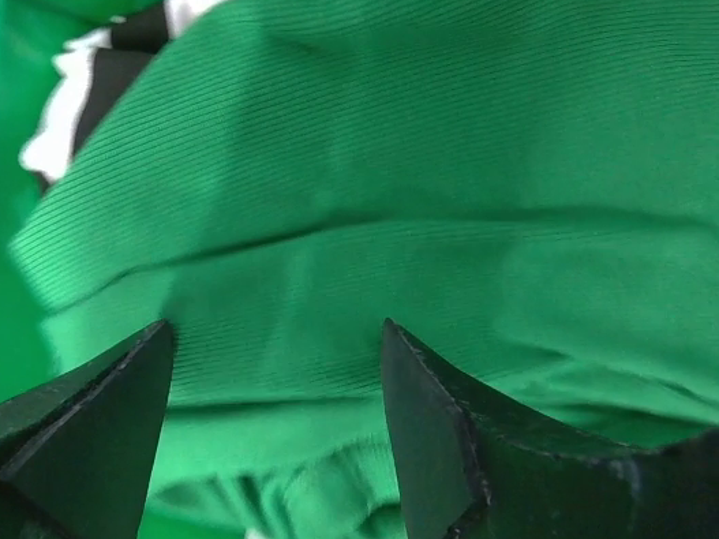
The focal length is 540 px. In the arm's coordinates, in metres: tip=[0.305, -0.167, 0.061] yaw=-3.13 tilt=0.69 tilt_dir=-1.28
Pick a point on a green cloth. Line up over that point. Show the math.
Green cloth: pixel (456, 143)
Where the gripper would land: (274, 338)
Gap right in the picture: about 0.046 m
Gap up in the picture: about 0.052 m
Picture right, in the arm's axes = (cos(yaw), sin(yaw)) = (cos(-3.13), sin(-3.13)) = (-1.000, -0.012)
Picture up, in the arm's axes = (-sin(yaw), cos(yaw)) = (0.012, -1.000)
Move = gap right * picture right + gap up * picture up = 0.046 * (-1.000, -0.012) + 0.052 * (0.012, -1.000) = (-0.045, -0.053) m
Target = tip + move = (0.305, -0.167) + (-0.045, -0.053) = (0.260, -0.220) m
Length of the move = sqrt((-0.045)^2 + (-0.053)^2) = 0.070 m
Already lined up (within 0.02 m)? 0.070 >= 0.02, so no
